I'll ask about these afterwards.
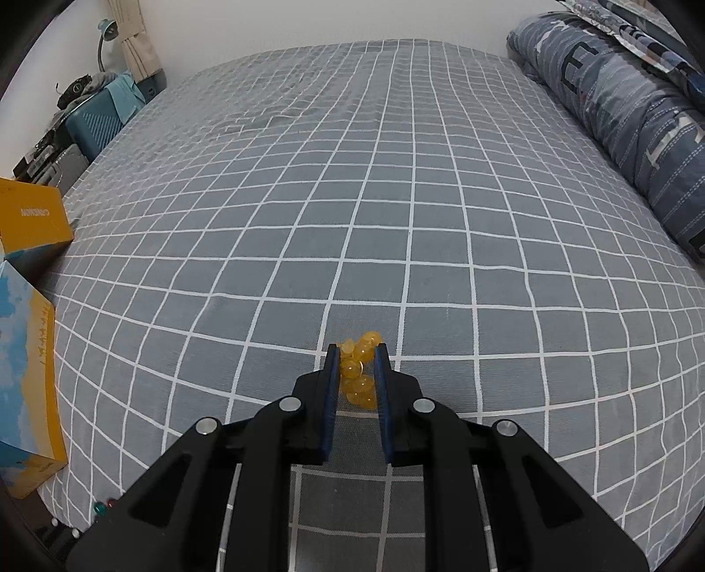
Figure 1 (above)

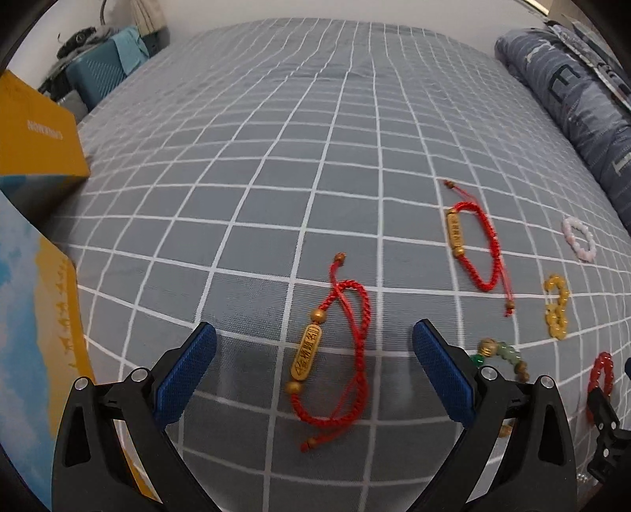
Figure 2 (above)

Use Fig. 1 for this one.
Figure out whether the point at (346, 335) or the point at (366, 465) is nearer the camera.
The point at (366, 465).
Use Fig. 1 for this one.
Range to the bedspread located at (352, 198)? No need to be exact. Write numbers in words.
Twenty-five centimetres.
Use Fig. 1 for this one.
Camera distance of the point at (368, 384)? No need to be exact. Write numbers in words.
Twelve centimetres.
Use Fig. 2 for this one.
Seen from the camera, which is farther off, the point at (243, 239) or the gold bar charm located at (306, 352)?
The point at (243, 239).
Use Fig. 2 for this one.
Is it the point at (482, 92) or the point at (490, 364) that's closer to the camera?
The point at (490, 364).
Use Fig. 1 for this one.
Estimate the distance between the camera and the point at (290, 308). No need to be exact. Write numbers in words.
Eighteen centimetres.
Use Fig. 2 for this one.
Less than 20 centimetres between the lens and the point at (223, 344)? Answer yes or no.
Yes.
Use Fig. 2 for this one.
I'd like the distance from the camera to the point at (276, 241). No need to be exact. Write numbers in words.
Fifteen centimetres.
